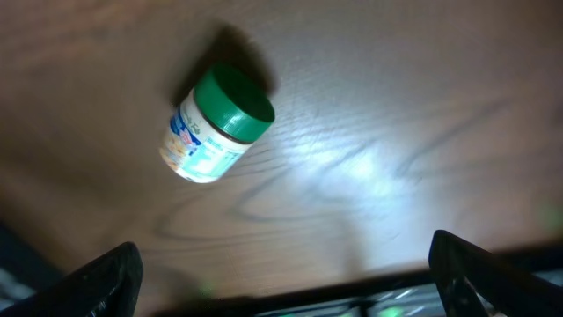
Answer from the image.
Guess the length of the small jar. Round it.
Around 10 cm, longest side.
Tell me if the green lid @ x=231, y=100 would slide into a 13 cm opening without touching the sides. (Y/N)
Y
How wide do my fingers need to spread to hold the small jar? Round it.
6 cm, roughly.
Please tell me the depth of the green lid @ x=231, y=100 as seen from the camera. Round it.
Approximately 21 cm.
